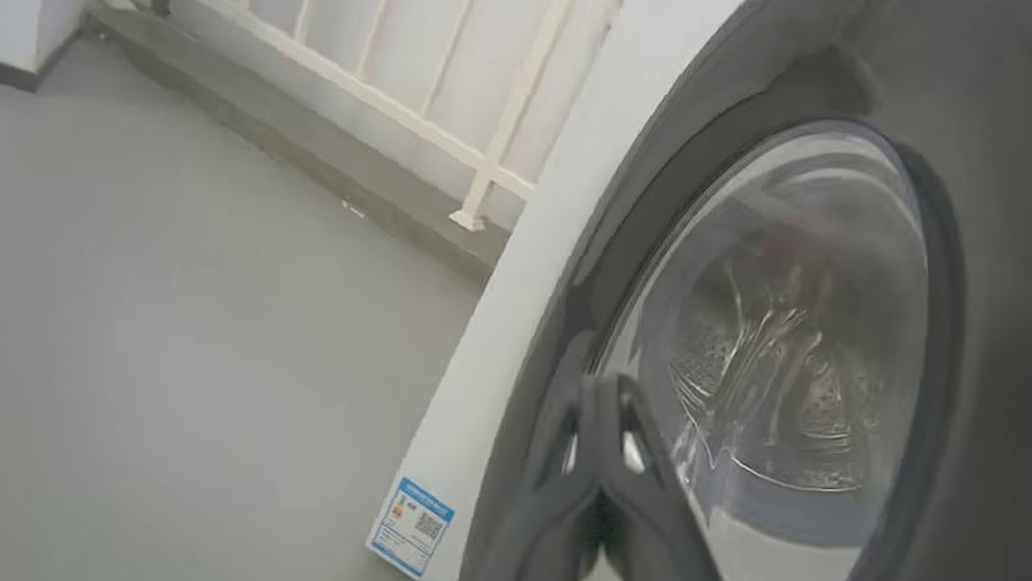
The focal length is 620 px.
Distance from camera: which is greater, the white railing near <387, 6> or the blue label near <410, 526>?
the white railing

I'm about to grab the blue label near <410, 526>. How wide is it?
~6.4 cm

